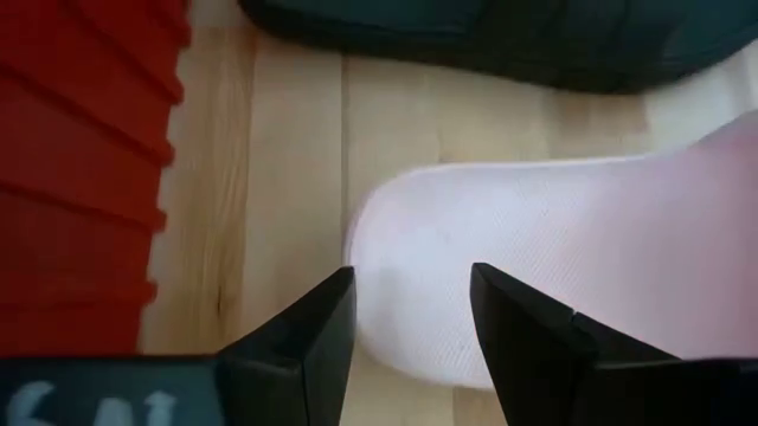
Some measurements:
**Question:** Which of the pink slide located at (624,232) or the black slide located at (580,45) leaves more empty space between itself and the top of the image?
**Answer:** The pink slide.

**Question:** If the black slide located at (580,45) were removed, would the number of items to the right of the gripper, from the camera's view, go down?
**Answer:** Yes.

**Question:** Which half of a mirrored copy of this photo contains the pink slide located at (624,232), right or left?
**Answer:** Left.

